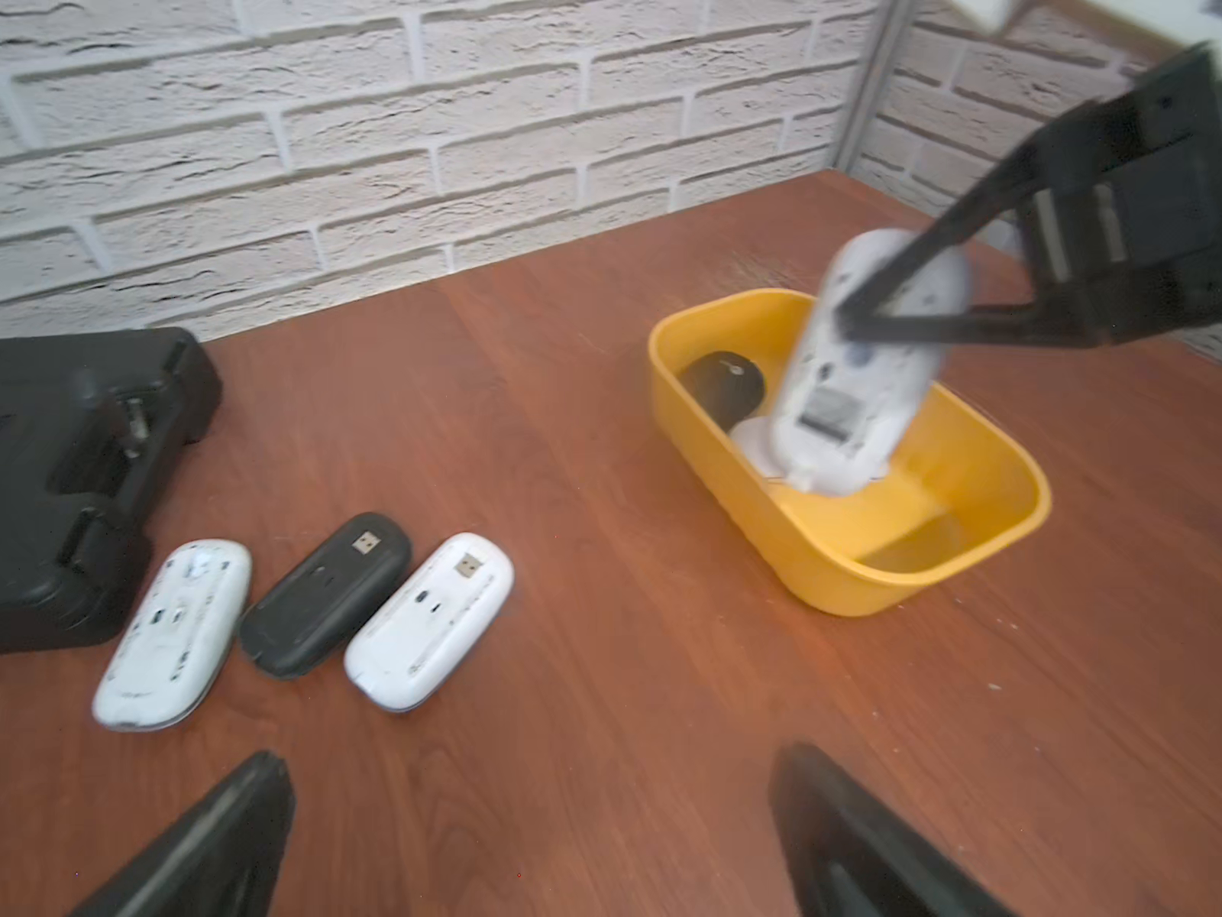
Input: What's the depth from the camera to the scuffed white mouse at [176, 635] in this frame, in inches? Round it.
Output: about 12 in
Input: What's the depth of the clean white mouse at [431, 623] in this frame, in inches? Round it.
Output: about 12 in
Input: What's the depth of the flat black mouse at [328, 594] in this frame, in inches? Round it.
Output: about 12 in
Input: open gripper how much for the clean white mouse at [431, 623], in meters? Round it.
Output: about 0.05 m
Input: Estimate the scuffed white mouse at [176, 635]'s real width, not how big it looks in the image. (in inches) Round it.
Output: about 2 in
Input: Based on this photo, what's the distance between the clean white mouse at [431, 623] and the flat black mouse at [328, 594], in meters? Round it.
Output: about 0.07 m
